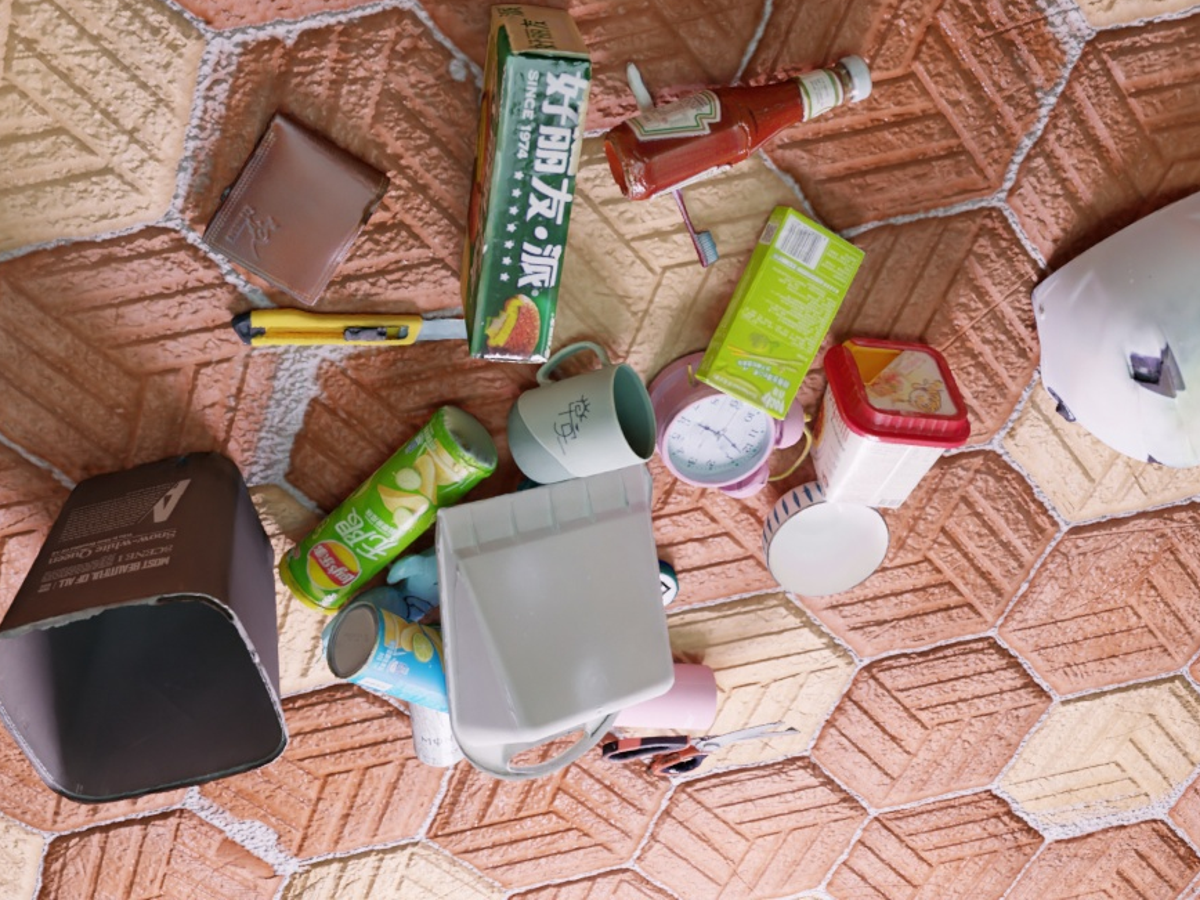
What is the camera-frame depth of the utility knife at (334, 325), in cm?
103.6
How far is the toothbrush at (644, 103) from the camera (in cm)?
99.6
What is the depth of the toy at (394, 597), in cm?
116.9
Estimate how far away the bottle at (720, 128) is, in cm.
95.2
